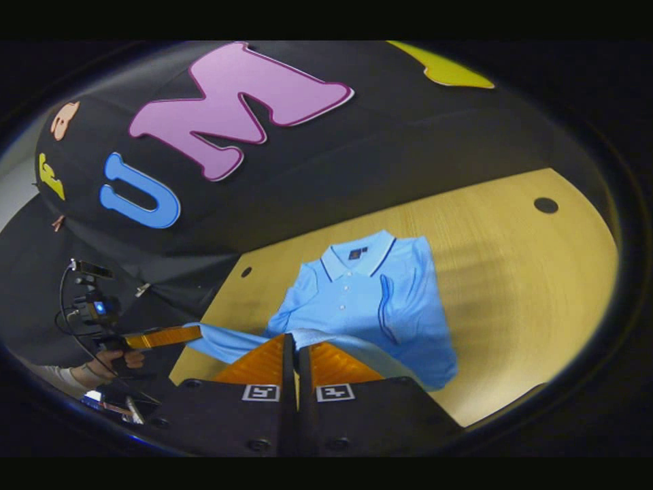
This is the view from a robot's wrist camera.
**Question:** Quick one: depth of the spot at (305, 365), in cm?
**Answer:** 9.7 cm

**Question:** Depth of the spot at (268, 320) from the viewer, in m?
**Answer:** 0.493 m

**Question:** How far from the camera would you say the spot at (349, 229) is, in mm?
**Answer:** 591 mm

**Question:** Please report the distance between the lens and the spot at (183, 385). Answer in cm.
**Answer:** 5.4 cm

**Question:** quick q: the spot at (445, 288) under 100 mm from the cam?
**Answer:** no

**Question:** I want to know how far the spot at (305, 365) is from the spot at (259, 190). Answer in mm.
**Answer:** 485 mm

